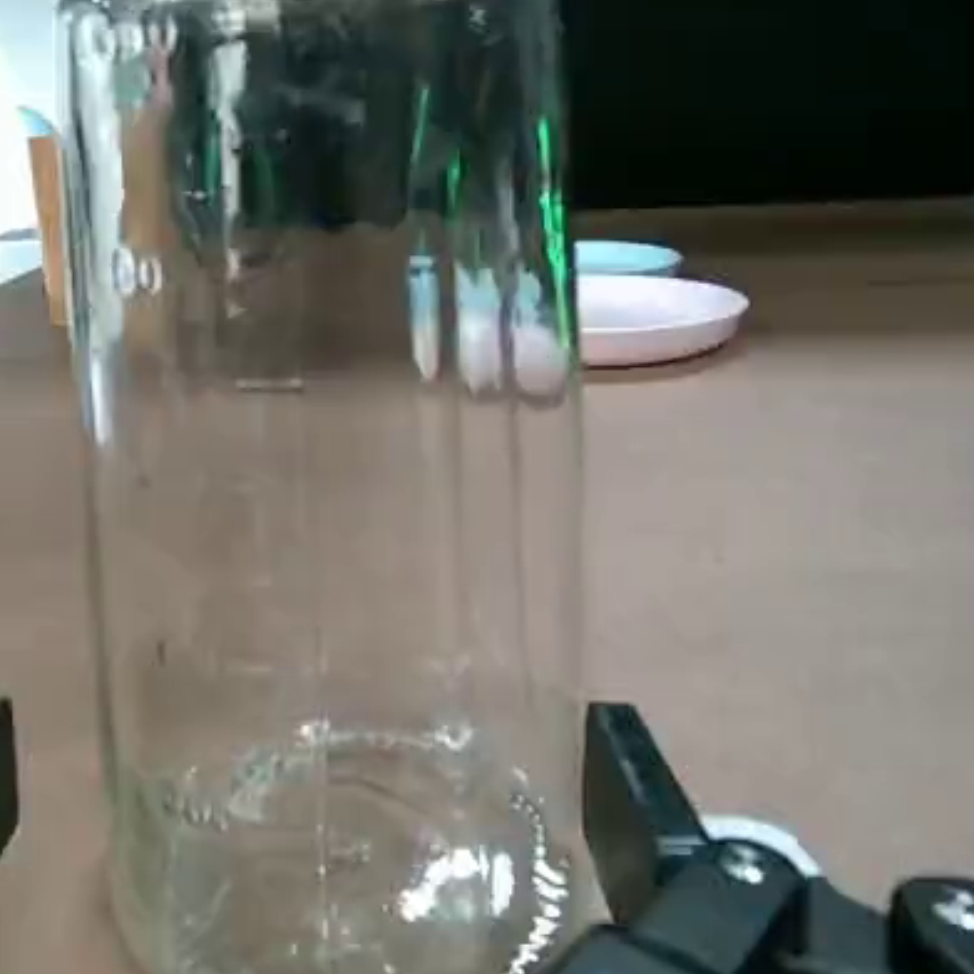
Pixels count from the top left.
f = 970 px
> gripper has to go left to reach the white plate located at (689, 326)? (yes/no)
No.
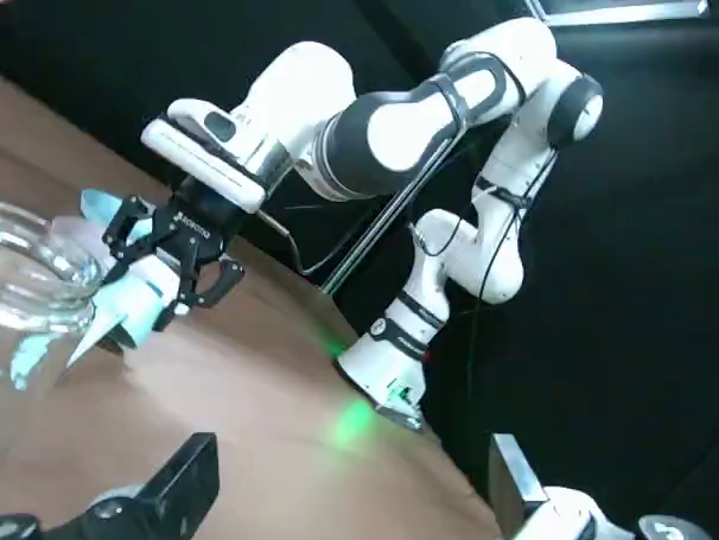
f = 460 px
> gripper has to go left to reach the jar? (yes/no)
Yes.
